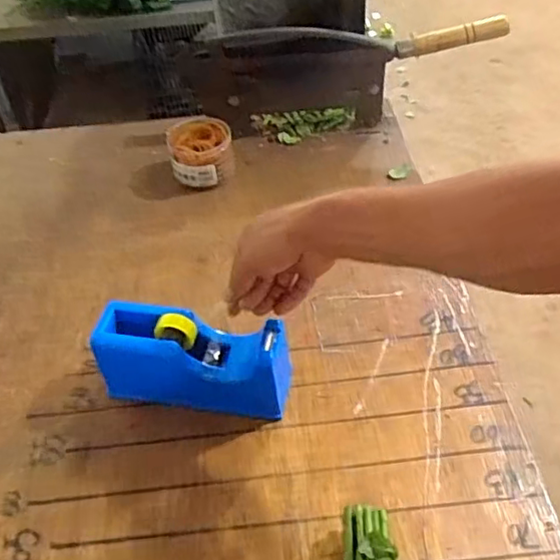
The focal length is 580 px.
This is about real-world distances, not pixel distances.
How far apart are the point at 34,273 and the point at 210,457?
1.185 feet

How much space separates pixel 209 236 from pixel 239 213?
0.059 m

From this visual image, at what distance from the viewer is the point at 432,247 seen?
440 millimetres

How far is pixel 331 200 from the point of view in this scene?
47.8 cm

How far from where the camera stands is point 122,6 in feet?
4.155

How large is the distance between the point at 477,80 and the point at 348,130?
162.8 centimetres

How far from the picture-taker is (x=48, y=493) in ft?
1.896

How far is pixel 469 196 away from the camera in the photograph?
407mm

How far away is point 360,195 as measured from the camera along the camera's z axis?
470mm

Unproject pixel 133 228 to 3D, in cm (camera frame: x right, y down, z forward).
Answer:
(-20.8, -7.3, 83.3)

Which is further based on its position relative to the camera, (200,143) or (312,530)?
(200,143)

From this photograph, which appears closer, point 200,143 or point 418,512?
point 418,512

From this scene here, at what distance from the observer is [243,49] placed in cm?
87.4

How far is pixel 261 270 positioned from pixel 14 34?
1.056 metres

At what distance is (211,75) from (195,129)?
9.3 cm

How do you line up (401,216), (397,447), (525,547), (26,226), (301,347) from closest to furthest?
(401,216) < (525,547) < (397,447) < (301,347) < (26,226)

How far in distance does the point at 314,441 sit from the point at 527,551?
0.704 feet

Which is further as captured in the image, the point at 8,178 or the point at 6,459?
the point at 8,178

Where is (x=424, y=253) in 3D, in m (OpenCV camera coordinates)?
(0.112, -0.020, 0.449)

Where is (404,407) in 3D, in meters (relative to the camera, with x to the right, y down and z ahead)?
(0.132, 0.135, 0.622)

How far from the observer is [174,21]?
132.8cm

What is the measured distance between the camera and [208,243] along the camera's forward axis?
804 mm

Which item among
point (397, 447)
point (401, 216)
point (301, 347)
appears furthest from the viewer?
point (301, 347)
